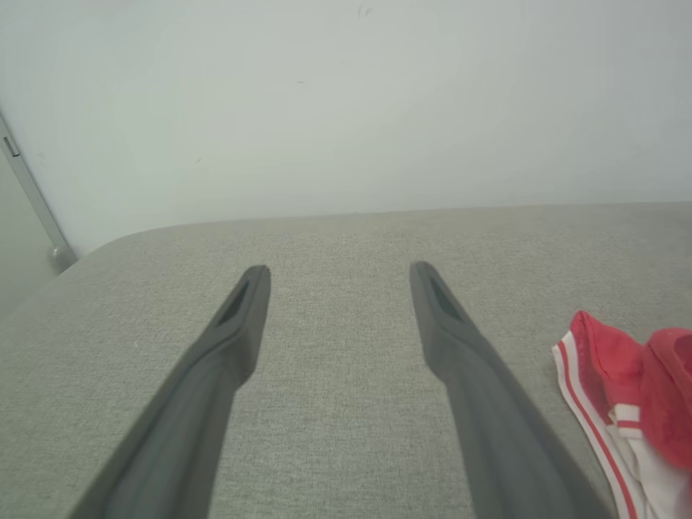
Q1. Which is the far one, the spot at pixel (x=427, y=94) or the spot at pixel (x=21, y=134)? Tell me briefly.
A1. The spot at pixel (x=21, y=134) is further.

Q2. Let me know the depth of the spot at pixel (x=517, y=156). Round it. Tell me briefly.
A2. About 61 cm.

Q3. Guess how far the garment at pixel (x=690, y=411) is from the lens. Round it. Tell me briefly.
A3. The depth is 14 cm.

Q4. At what distance from the camera does the spot at pixel (x=435, y=169) appear? Round it. Tell me briefly.
A4. The depth is 63 cm.

